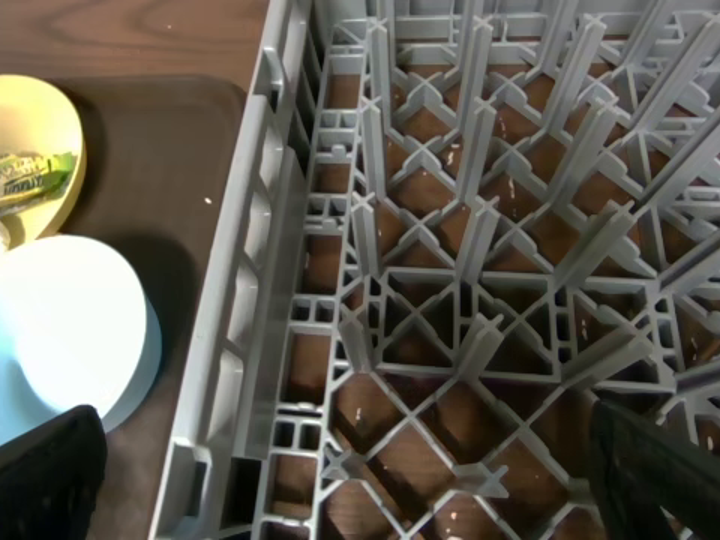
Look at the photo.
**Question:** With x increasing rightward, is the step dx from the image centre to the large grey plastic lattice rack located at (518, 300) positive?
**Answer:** yes

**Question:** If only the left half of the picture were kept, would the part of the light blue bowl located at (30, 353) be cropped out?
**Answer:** no

